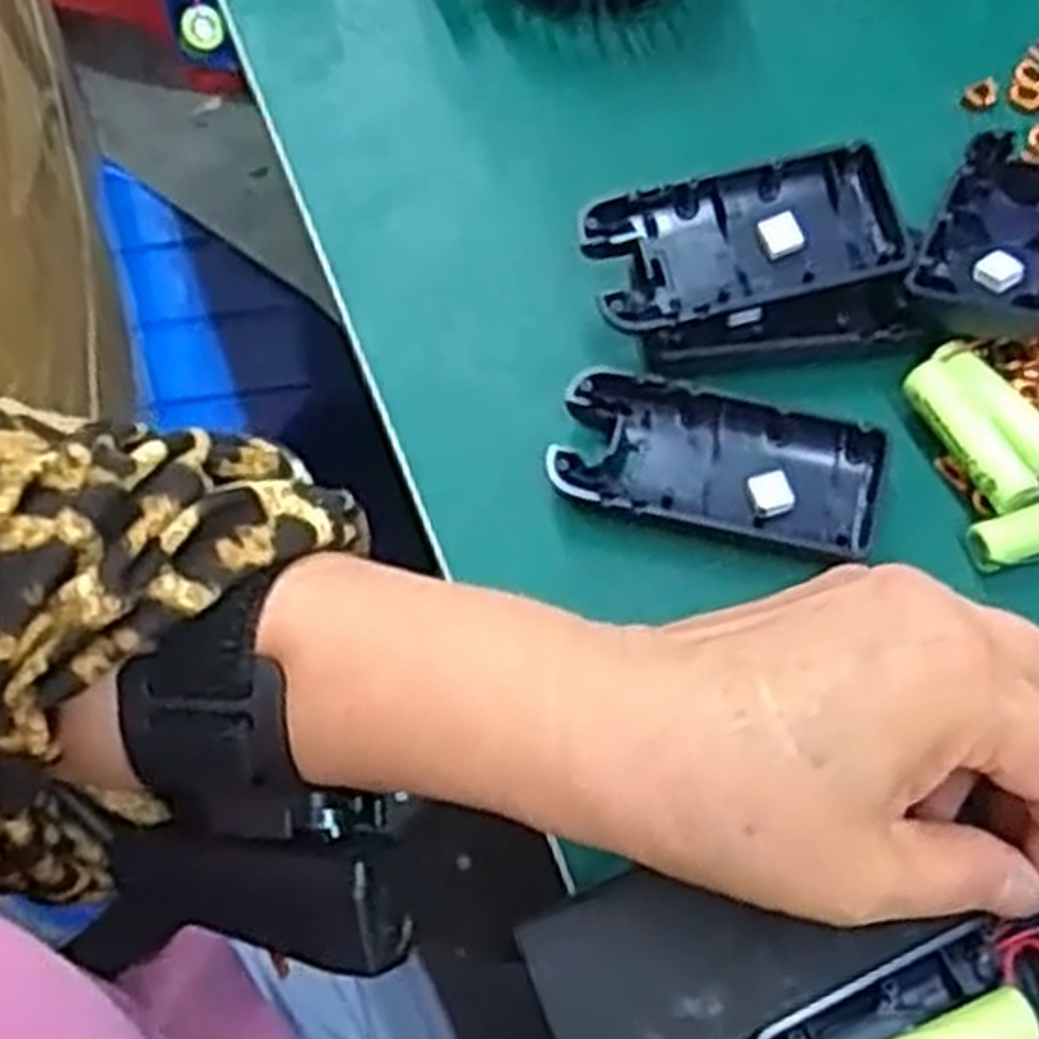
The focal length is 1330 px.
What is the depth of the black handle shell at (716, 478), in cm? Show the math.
Opposite edges: (549, 446), (874, 519)
Actual span ≈ 9.7 cm
Span in pixels = √((874 − 549)² + (519 − 446)²) = 333 px
Distance = focal length × actual span ÷ span in pixels = 1330 × 9.7 ÷ 333 = 38.7 cm
